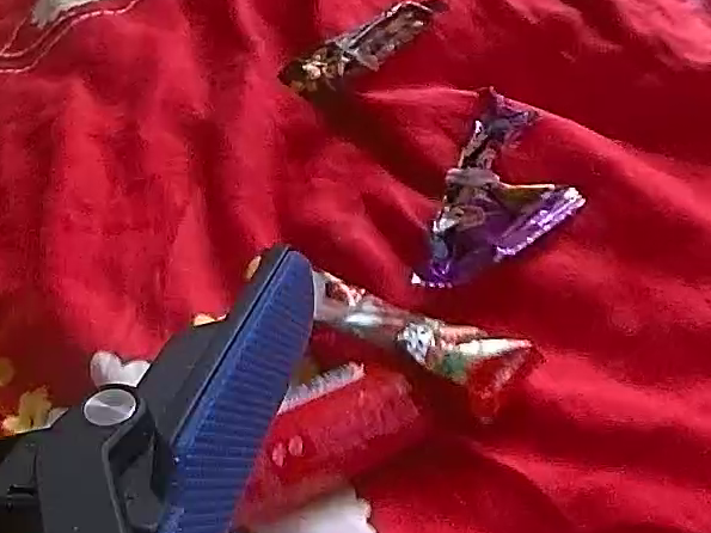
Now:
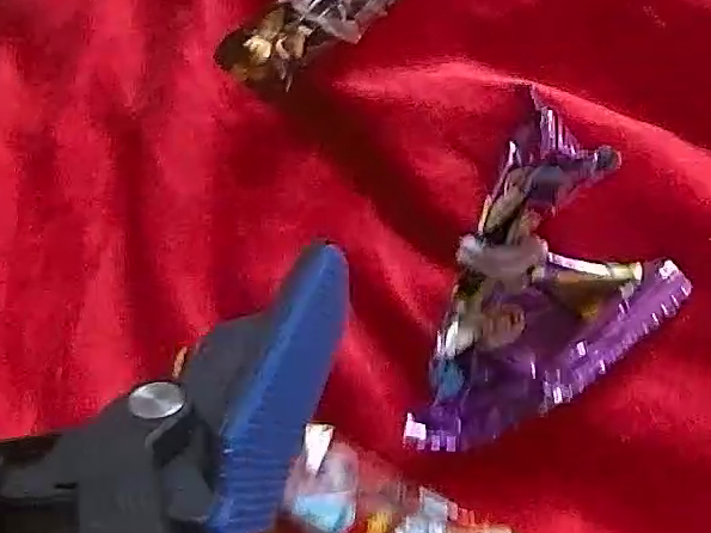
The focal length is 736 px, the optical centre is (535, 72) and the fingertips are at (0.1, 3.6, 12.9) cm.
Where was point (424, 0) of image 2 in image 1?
[419, 47]
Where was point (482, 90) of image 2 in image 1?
[458, 98]
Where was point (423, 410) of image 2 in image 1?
[423, 268]
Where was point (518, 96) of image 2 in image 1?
[481, 97]
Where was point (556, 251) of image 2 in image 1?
[503, 180]
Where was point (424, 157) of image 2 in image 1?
[421, 134]
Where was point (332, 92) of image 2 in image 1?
[361, 99]
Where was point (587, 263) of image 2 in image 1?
[522, 185]
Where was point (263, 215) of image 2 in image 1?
[312, 177]
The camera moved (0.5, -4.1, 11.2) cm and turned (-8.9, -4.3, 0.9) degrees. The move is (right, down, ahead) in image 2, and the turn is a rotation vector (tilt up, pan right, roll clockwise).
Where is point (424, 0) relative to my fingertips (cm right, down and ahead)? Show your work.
Same point in image 1: (419, 47)
Lens distortion: small
Without the rotation = (419, 47) rotated by (8.9, 4.3, -0.9) degrees = (472, -67)
Disparity in y = -67 − 0 = -67 px
Pixels from centre = -67 − 72 = -139 px
Depth = (focal length × move down − pixels from centre × move ahead) ÷ disparity = (736 × (-4.1) − (-139) × 11.2) ÷ (-67) = (-3017.6 − (-1556.8)) ÷ (-67) = -1460.8 ÷ (-67) = 21.8 cm
Right of the camera = (x − centre x) × depth ÷ focal length = (424 − 535) × 21.8 ÷ 736 = -3.3 cm
Down from the camera = (y − centre y) × depth ÷ focal length = (0 − 72) × 21.8 ÷ 736 = -2.1 cm
Offset = (right, down, depth) − fingertips = (-3.3, -2.1, 21.8) − (0.1, 3.6, 12.9) = (-3.4, -5.7, 8.9) cm
If I closed now, would that point be between the fingertips? no
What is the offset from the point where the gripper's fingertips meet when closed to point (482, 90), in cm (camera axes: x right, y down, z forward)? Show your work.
Same point in image 1: (458, 98)
Lens distortion: small
Without the rotation = (458, 98) rotated by (8.9, 4.3, -0.9) degrees = (513, -16)
Disparity in y = -16 − 90 = -106 px
Pixels from centre = -16 − 72 = -88 px
Depth = (focal length × move down − pixels from centre × move ahead) ÷ disparity = (736 × (-4.1) − (-88) × 11.2) ÷ (-106) = (-3017.6 − (-985.6)) ÷ (-106) = -2032 ÷ (-106) = 19.2 cm
Right of the camera = (x − centre x) × depth ÷ focal length = (482 − 535) × 19.2 ÷ 736 = -1.4 cm
Down from the camera = (y − centre y) × depth ÷ focal length = (90 − 72) × 19.2 ÷ 736 = 0.5 cm
Offset = (right, down, depth) − fingertips = (-1.4, 0.5, 19.2) − (0.1, 3.6, 12.9) = (-1.5, -3.1, 6.3) cm
If I closed now, would that point be between the fingertips? no
